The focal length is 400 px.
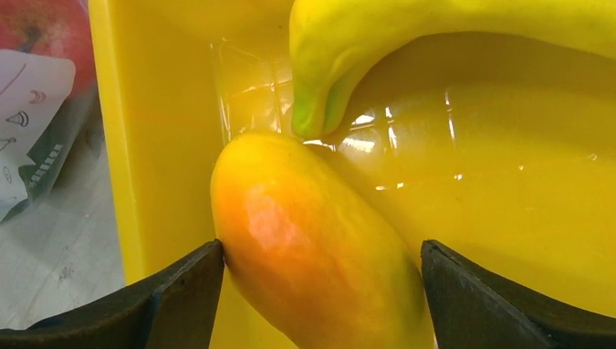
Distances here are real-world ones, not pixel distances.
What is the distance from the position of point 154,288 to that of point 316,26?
8.8 cm

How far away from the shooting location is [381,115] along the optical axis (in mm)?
175

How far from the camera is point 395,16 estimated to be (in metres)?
0.113

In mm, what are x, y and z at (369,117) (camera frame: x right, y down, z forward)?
(28, -25, 177)

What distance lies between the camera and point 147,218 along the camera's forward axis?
15.5 centimetres

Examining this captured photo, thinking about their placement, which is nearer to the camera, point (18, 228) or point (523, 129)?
point (523, 129)

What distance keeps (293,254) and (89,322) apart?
6.4 centimetres

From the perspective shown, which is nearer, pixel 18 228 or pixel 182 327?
pixel 182 327

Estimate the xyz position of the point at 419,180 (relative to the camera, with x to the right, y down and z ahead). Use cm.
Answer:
(4.8, 0.3, 16.9)

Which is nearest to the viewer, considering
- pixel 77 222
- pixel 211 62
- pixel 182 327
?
pixel 182 327

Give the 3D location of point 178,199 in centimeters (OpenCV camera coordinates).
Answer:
(-5.5, 1.1, 17.0)

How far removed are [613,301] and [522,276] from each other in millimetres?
33

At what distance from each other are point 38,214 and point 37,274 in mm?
39

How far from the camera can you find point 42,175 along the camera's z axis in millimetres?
212

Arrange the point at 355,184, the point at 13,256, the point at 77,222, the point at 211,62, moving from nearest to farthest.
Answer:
the point at 355,184 → the point at 211,62 → the point at 77,222 → the point at 13,256

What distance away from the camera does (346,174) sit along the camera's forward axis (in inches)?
7.14

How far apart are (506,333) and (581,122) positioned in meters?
0.107

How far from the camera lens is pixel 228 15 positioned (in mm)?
182

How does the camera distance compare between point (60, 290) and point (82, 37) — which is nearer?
point (82, 37)

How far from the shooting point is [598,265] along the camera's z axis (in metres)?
0.144

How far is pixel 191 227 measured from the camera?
174mm

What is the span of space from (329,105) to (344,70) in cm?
2.3

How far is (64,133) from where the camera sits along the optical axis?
0.207 m
